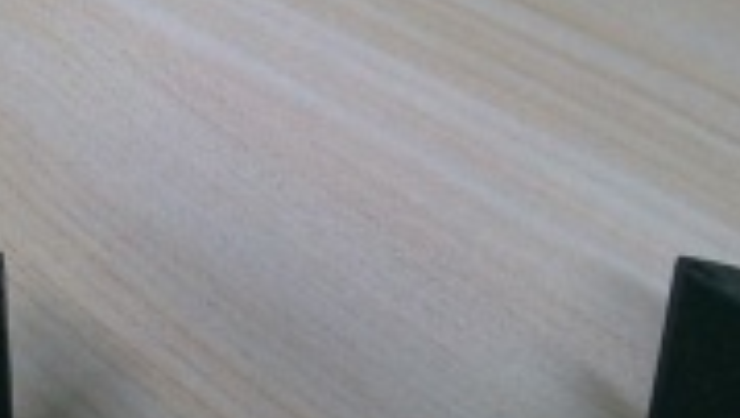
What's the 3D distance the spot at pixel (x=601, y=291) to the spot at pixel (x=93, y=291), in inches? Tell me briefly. approx 2.5 in
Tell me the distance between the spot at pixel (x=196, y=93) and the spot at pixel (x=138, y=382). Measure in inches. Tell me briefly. 1.7 in or so.
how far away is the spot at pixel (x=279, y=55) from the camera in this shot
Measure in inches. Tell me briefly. I'd say 5.2 in.
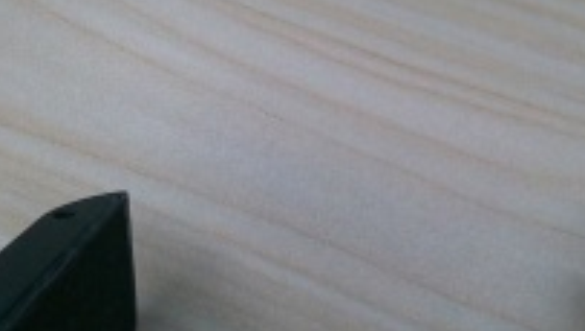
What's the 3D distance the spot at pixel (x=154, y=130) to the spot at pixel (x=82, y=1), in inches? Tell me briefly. approx 1.6 in
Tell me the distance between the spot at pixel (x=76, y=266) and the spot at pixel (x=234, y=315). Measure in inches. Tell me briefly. 1.5 in or so.
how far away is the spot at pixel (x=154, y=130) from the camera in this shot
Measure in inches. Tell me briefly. I'd say 4.8 in.
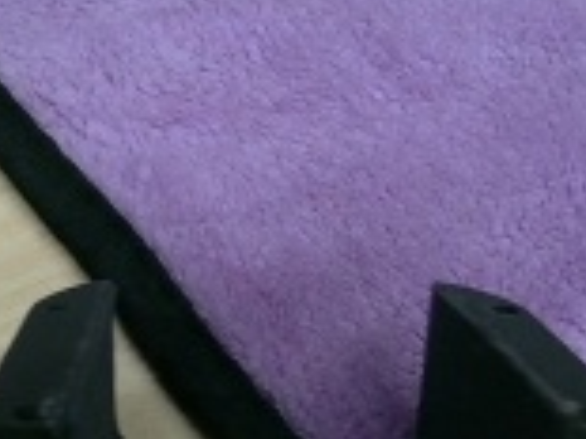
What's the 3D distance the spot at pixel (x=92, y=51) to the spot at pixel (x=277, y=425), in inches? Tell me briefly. approx 3.1 in
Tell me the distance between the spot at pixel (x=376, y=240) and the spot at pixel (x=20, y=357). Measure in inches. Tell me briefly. 2.7 in or so.
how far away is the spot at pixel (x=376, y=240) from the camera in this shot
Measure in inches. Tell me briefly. I'd say 5.2 in.
